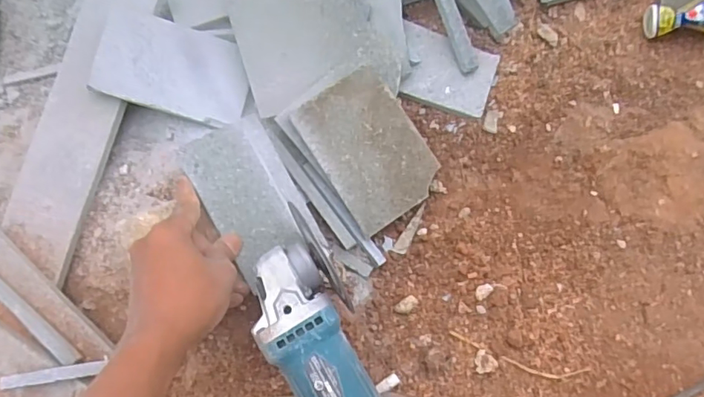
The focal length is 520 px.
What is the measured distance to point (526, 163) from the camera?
1.900 ft

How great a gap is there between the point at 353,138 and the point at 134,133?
240mm

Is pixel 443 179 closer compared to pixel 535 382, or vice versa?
pixel 535 382

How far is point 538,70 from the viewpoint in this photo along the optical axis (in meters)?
0.603

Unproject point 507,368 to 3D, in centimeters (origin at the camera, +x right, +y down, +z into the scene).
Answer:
(15.5, 16.9, 51.6)

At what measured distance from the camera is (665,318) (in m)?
0.525

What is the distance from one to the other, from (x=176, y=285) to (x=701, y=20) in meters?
0.637

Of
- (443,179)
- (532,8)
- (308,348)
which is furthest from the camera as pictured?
(532,8)

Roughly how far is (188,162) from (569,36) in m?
0.467

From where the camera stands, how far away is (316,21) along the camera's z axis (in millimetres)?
551

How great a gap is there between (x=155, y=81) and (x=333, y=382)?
0.353 metres

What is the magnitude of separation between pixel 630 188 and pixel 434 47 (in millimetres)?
266

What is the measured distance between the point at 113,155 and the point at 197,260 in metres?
0.224

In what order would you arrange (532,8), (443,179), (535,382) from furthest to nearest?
(532,8) > (443,179) > (535,382)

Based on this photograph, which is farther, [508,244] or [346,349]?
[508,244]

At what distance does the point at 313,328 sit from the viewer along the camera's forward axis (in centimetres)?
39.0

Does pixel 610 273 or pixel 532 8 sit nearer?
pixel 610 273

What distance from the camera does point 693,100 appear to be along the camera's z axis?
0.608m

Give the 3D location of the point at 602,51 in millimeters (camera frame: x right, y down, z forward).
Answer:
(303, -178, 626)

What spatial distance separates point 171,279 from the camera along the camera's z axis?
1.237 ft

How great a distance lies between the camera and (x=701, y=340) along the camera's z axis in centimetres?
51.4

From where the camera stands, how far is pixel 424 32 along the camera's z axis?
60.2 cm

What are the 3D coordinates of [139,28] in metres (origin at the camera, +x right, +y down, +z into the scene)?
(-0.218, -0.173, 0.529)
